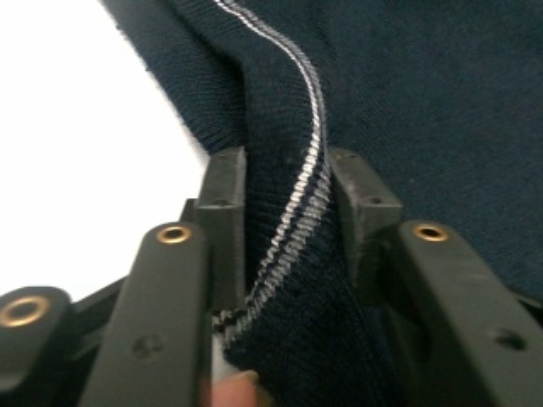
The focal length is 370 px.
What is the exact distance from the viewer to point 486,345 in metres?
0.053

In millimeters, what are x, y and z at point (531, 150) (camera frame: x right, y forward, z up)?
(113, 161, 23)

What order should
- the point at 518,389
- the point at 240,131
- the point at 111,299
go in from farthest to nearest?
1. the point at 240,131
2. the point at 111,299
3. the point at 518,389

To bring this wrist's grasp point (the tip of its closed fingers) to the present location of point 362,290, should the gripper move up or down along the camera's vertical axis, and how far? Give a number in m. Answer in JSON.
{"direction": "down", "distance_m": 0.025}

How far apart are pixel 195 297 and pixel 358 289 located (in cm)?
4.4

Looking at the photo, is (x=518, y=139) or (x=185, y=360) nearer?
(x=185, y=360)

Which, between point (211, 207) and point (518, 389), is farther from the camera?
point (211, 207)

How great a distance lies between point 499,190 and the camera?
0.151m

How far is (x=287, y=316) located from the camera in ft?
0.305

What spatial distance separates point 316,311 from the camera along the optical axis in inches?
3.64

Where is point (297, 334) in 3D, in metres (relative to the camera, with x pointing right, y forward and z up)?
(0.007, 0.093, -0.033)

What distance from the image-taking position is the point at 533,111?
16.8 centimetres

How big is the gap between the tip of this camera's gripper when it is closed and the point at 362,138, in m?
0.054

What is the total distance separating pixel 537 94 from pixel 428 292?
0.515ft

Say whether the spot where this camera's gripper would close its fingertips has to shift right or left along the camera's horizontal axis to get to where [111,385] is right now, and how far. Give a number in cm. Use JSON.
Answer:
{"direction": "left", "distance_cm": 2.3}

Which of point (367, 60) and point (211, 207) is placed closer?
point (211, 207)

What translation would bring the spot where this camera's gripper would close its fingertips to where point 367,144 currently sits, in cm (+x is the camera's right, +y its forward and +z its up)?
(3.5, 3.7, 1.8)

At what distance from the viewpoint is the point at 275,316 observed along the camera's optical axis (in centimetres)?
9.3

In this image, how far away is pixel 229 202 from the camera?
0.272ft

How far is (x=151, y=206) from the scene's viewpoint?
125 millimetres

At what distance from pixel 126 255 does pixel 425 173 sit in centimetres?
11.5

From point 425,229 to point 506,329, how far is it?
2.8 cm

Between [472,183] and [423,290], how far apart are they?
0.335ft

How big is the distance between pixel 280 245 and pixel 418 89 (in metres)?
0.110

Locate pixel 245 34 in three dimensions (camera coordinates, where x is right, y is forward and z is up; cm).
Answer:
(-1.0, 13.5, 6.2)

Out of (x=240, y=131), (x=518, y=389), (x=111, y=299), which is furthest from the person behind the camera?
(x=240, y=131)

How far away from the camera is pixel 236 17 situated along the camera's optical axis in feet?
0.457
